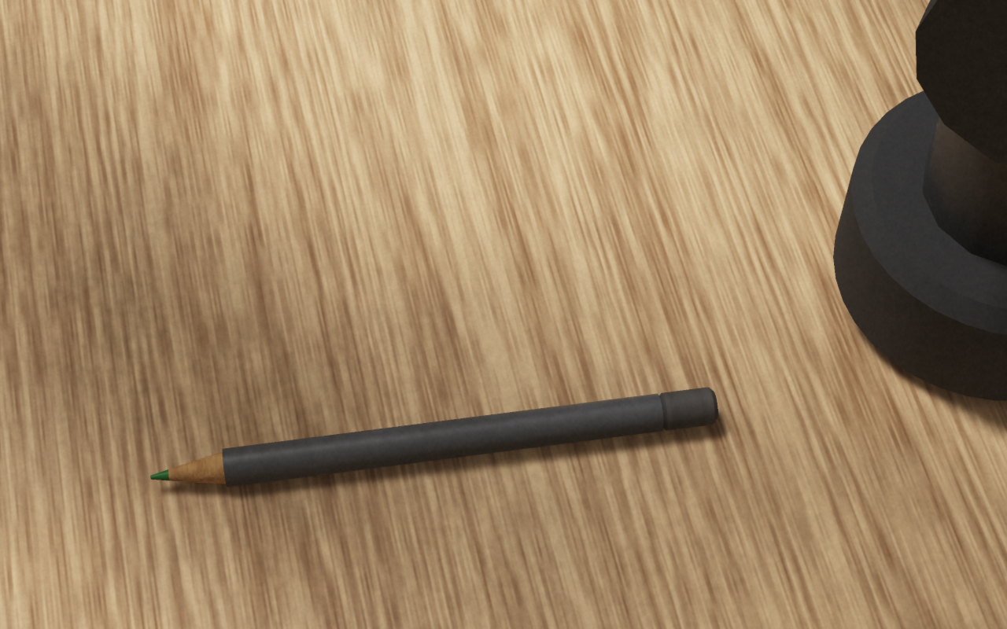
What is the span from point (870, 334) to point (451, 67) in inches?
5.21

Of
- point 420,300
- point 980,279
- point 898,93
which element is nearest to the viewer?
point 980,279

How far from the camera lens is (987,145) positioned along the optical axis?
36.7cm

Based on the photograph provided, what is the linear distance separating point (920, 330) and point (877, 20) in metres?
0.115

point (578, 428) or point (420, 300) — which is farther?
point (420, 300)

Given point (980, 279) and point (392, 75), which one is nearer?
point (980, 279)

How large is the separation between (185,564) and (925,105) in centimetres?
20.0

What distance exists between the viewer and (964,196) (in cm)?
40.0

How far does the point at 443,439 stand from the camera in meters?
0.414

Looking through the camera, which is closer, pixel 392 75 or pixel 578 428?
pixel 578 428

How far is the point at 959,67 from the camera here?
354 mm

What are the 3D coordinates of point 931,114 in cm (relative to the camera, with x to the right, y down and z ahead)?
(10.0, -4.7, 43.2)

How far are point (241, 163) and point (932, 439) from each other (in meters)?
0.183

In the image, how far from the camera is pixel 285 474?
1.352 ft

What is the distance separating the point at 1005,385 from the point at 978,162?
2.30 inches

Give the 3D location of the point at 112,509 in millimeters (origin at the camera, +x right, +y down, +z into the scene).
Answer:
(-88, 44, 413)

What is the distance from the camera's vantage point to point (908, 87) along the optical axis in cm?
48.2

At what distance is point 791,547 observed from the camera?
1.341 feet

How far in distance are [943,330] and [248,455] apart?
157 mm

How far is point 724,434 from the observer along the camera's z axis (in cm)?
42.4

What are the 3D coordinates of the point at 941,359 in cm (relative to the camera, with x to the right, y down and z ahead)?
(9.9, 1.0, 41.8)

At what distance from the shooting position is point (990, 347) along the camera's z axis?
0.408 meters

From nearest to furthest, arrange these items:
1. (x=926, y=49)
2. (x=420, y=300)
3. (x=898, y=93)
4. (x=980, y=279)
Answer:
(x=926, y=49) < (x=980, y=279) < (x=420, y=300) < (x=898, y=93)
